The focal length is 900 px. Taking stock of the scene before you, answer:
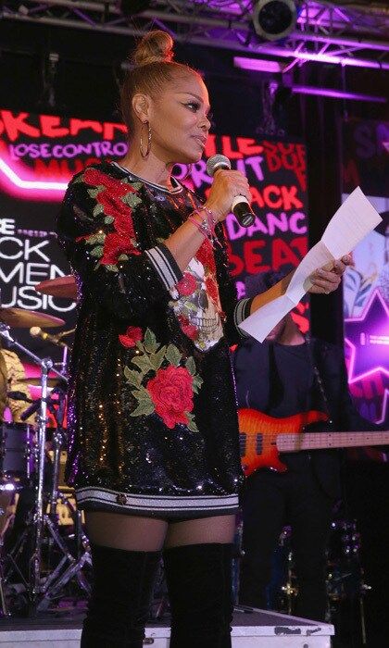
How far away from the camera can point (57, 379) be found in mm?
5211

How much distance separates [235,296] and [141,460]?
58 centimetres

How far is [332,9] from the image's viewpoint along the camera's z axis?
21.1 ft

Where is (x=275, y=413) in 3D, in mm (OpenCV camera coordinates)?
(402, 443, 4480)

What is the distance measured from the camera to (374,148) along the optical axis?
7.14 metres

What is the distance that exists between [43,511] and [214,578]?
3098mm

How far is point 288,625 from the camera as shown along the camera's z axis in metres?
2.94

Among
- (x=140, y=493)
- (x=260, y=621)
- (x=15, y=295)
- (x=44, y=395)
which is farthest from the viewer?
(x=15, y=295)

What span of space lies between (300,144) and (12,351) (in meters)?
2.62

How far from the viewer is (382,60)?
23.5 ft

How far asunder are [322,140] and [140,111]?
5327 millimetres

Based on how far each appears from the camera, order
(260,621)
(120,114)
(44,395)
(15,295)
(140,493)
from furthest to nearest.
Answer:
1. (15,295)
2. (44,395)
3. (260,621)
4. (120,114)
5. (140,493)

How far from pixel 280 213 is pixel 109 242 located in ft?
16.1

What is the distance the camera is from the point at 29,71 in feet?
21.9

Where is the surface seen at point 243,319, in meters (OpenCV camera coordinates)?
(0.11, -0.01, 2.08)

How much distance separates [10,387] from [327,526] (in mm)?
2043

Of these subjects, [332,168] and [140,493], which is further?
[332,168]

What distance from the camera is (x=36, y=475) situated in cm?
471

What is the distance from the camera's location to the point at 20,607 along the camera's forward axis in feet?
14.2

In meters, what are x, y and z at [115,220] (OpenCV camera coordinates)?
(-0.16, -0.21, 1.83)

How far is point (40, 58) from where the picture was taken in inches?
259

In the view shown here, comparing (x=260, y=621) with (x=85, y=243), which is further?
(x=260, y=621)

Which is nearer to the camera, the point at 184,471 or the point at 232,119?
the point at 184,471
